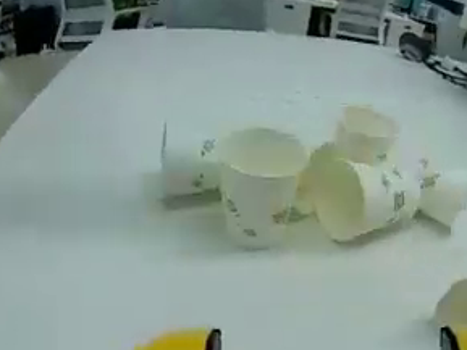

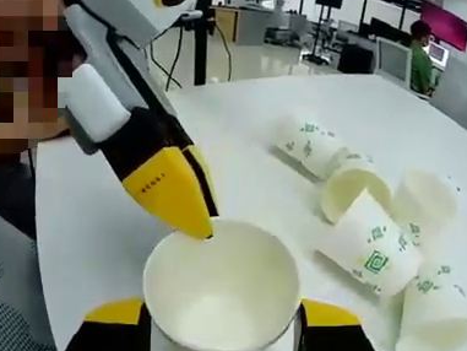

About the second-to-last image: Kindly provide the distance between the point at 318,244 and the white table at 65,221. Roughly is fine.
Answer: The distance is about 24 centimetres.
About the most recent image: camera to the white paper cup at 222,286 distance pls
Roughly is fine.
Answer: I'd say 12 centimetres.
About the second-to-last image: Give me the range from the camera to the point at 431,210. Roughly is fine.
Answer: It's about 30 centimetres away.
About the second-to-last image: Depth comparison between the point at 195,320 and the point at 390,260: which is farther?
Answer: It's the point at 390,260.
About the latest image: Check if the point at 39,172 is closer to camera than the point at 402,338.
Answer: No.
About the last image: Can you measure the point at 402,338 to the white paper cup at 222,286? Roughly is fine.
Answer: The distance is about 16 centimetres.
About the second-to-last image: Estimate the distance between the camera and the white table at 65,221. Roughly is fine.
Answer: 30 centimetres or so.
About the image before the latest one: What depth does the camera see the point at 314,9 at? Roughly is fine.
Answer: It's about 275 centimetres away.
